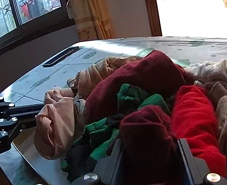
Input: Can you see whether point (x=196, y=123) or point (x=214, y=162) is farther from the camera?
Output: Point (x=196, y=123).
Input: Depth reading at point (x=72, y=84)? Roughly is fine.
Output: 32 centimeters.
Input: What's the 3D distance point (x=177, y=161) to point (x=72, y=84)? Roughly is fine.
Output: 26 centimeters.
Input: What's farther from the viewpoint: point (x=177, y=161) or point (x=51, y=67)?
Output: Point (x=51, y=67).
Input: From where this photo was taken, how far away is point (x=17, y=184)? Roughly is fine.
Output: 20 centimeters.
